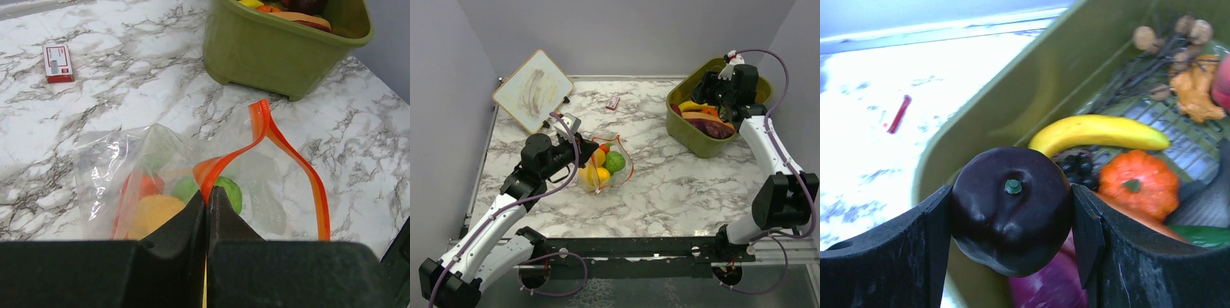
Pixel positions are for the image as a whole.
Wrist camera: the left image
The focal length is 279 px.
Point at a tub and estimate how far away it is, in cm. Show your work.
Pixel: (283, 51)
Endpoints: (203, 50), (353, 50)
Apparent span = 353 - 203 = 150 px
True span ~ 25.2 cm
Depth = focal length * true span / apparent span = 279 * 25.2 / 150 = 46.9 cm
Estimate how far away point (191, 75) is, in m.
0.520
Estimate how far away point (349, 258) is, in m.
0.033
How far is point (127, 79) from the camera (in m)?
0.477
